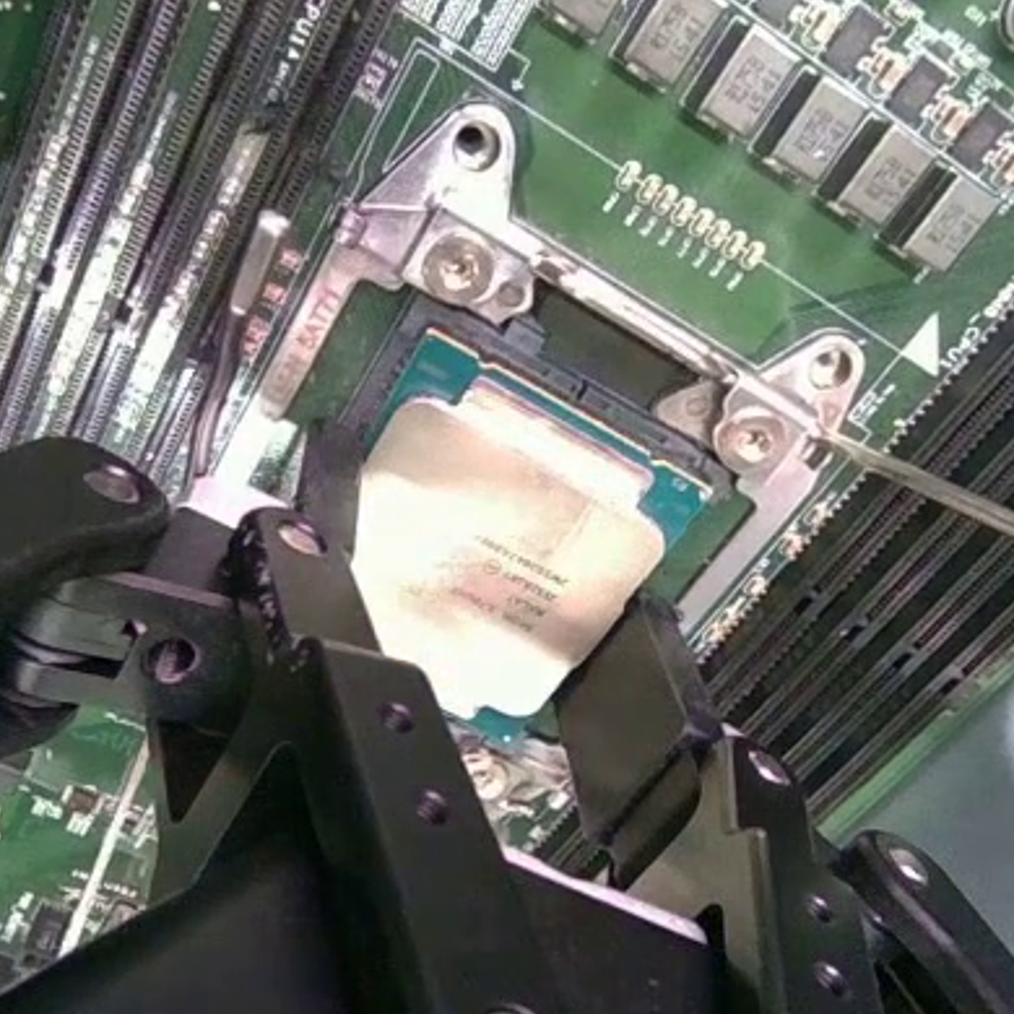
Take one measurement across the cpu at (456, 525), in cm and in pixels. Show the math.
Actual size ≈ 4.2 cm
Edges: (362, 470), (616, 619)
Size in the image = √((616 - 362)² + (619 - 470)²) = 294 px
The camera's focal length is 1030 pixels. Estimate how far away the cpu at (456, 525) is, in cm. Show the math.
Depth = focal length × actual size / size in the image = 1030 × 4.2 / 294 = 14.7 cm
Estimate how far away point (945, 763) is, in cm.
17.6
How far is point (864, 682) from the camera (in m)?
0.168
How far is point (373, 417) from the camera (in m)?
0.140
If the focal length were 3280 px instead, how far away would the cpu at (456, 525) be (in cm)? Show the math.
Depth = focal length × actual size / size in the image = 3280 × 4.2 / 294 = 46.9 cm
